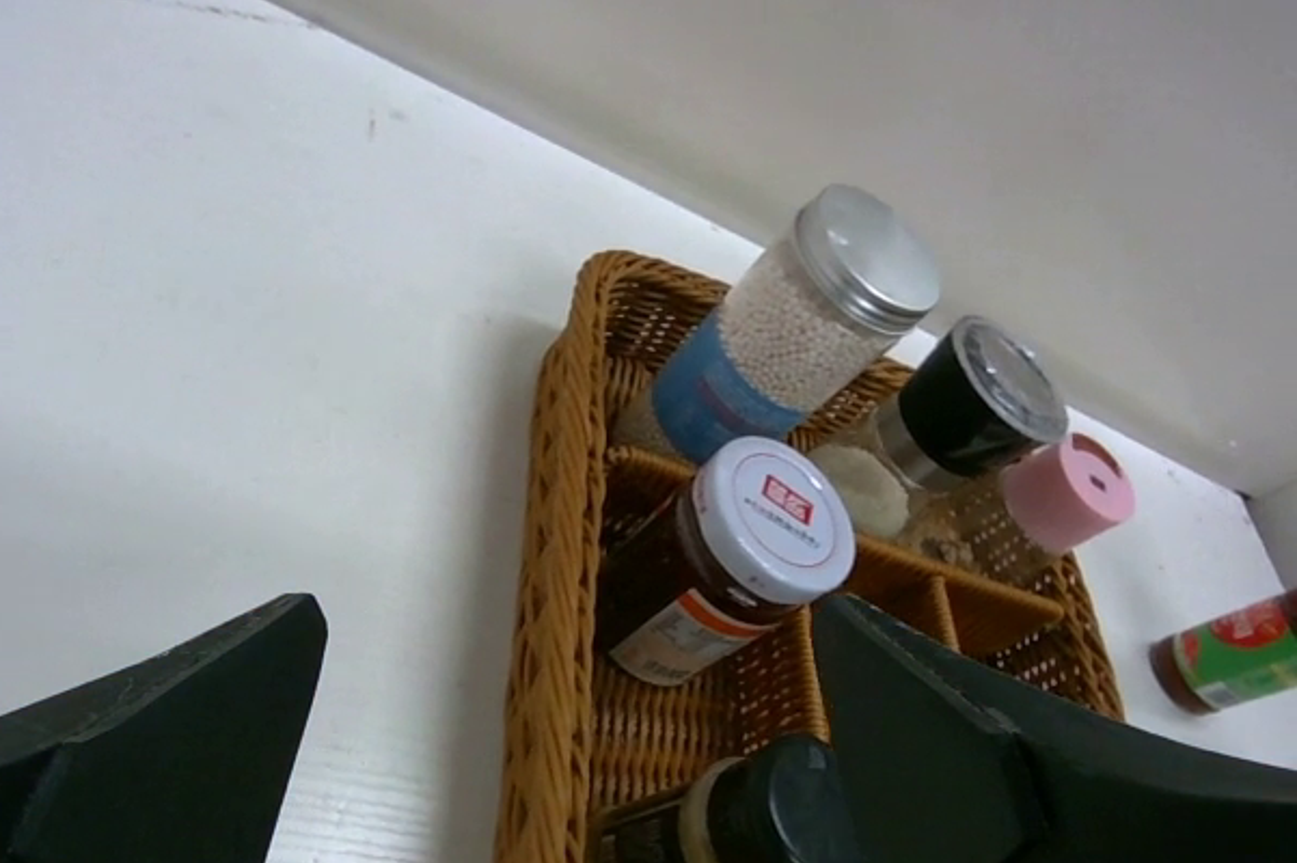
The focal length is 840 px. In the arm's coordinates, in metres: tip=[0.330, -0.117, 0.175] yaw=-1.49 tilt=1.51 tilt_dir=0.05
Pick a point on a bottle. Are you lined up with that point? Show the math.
Bottle: at (752, 540)
Going straight down, the gripper lands at: (330, 837)
Gap right in the picture ≈ 0.095 m
Gap up in the picture ≈ 0.081 m
Picture right, in the arm's axes = (cos(yaw), sin(yaw)) = (cos(-1.49), sin(-1.49)) = (0.081, -0.997)
Picture up, in the arm's axes = (-sin(yaw), cos(yaw)) = (0.997, 0.081)
Move = gap right × picture right + gap up × picture up = 0.095 × (0.081, -0.997) + 0.081 × (0.997, 0.081) = (0.088, -0.088) m
Goal = tip + move = (0.330, -0.117) + (0.088, -0.088) = (0.418, -0.205) m
Distance to move = √(0.088² + (-0.088)²) = 0.124 m
Lined up (within 0.02 m)? 0.124 ≥ 0.02, so no
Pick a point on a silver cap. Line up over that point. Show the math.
Silver cap: at (872, 266)
Going straight down, the gripper lands at: (330, 837)
Gap right in the picture ≈ 0.115 m
Gap up in the picture ≈ 0.165 m
Picture right, in the arm's axes = (cos(yaw), sin(yaw)) = (cos(-1.49), sin(-1.49)) = (0.081, -0.997)
Picture up, in the arm's axes = (-sin(yaw), cos(yaw)) = (0.997, 0.081)
Move = gap right × picture right + gap up × picture up = 0.115 × (0.081, -0.997) + 0.165 × (0.997, 0.081) = (0.174, -0.101) m
Goal = tip + move = (0.330, -0.117) + (0.174, -0.101) = (0.504, -0.218) m
Distance to move = √(0.174² + (-0.101)²) = 0.201 m
Lined up to begin with (within 0.02 m)? 0.201 ≥ 0.02, so no
